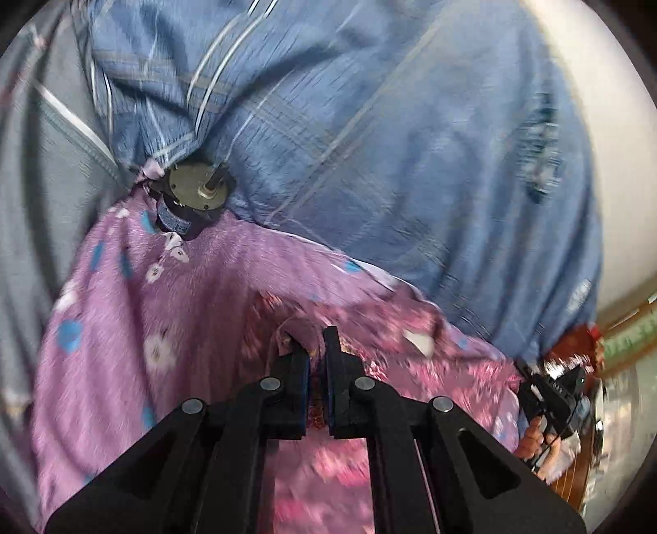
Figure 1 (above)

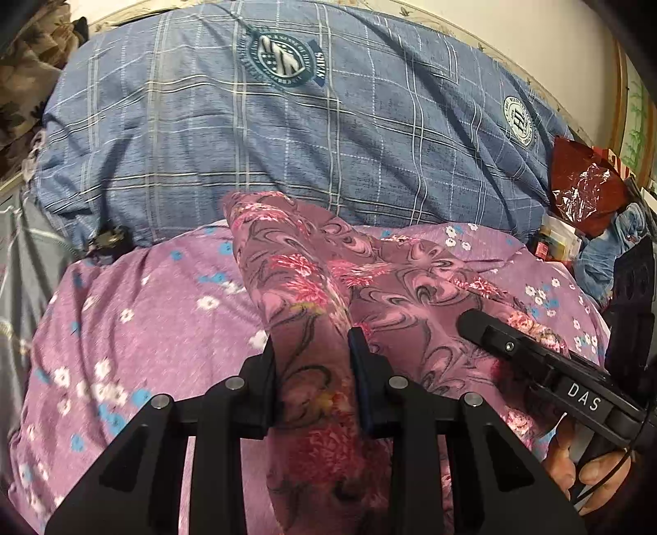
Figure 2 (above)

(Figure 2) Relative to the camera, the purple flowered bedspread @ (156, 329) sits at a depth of 0.22 metres.
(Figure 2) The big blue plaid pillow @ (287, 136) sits 0.33 metres from the camera.
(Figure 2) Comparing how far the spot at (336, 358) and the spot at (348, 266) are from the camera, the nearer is the spot at (336, 358).
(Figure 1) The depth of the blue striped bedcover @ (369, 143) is 0.18 metres.
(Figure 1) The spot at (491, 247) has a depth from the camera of 0.26 metres.
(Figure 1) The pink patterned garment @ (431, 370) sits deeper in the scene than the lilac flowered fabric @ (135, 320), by 0.13 metres.
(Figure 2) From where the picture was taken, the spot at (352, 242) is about 0.22 metres away.
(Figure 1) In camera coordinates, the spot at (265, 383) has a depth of 0.08 metres.
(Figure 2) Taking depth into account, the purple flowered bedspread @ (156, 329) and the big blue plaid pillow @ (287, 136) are 0.30 metres apart.
